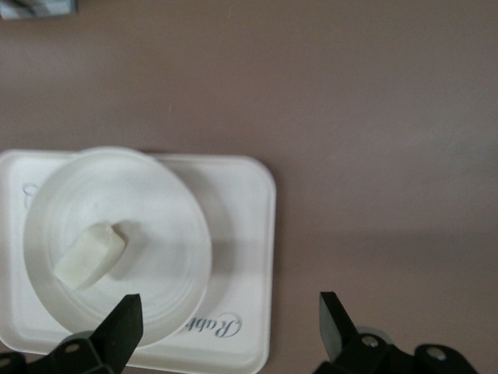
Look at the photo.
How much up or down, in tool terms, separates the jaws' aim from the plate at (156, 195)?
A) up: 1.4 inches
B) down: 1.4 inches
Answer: A) up: 1.4 inches
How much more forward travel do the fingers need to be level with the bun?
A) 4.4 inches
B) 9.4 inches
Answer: A) 4.4 inches
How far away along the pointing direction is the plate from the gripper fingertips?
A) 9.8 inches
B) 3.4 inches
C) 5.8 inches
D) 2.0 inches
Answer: C) 5.8 inches
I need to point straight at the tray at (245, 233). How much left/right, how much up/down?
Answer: Right: 0.3 inches / up: 0.0 inches.
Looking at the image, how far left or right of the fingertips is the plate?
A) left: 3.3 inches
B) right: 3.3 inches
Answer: A) left: 3.3 inches
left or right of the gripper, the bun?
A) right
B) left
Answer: B) left
